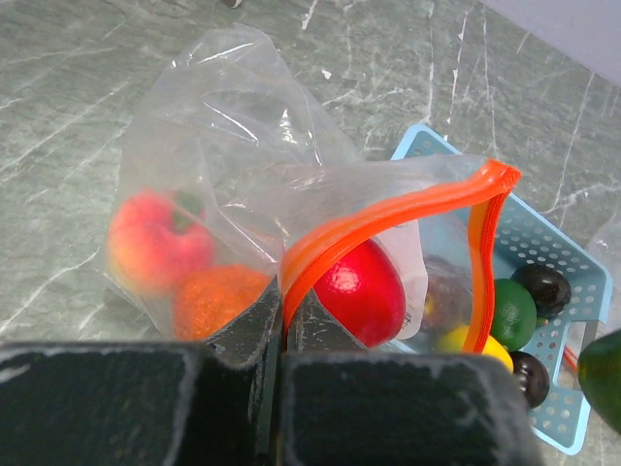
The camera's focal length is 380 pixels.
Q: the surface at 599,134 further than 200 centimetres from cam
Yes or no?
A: no
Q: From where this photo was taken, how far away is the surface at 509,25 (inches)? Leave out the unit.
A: 24.1
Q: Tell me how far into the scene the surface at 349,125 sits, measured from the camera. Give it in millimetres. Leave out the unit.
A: 455
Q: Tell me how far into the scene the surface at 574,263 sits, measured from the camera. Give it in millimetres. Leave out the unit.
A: 435
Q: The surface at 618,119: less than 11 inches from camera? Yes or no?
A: no
